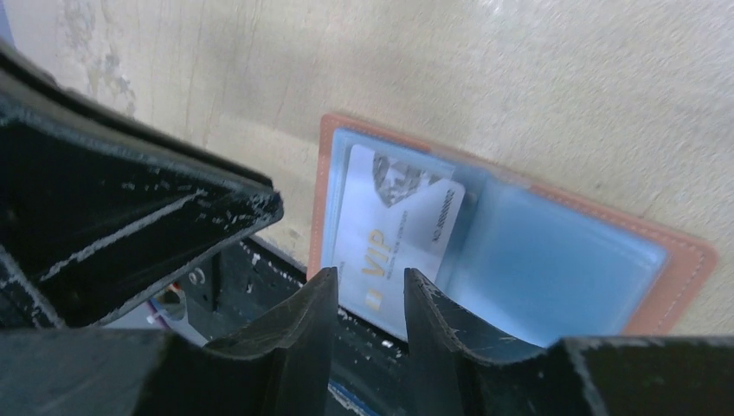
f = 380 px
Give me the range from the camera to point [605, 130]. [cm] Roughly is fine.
12
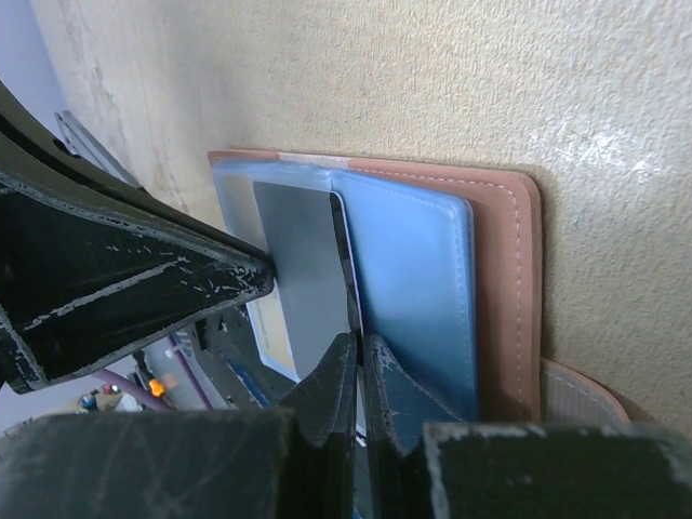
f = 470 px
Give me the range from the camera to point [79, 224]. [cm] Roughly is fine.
15
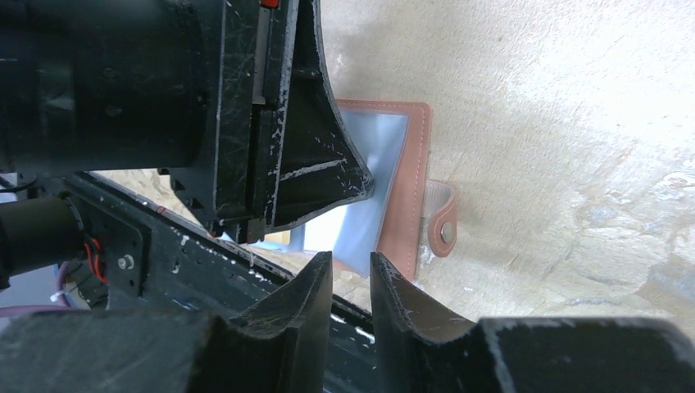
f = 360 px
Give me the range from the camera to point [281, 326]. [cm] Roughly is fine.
7
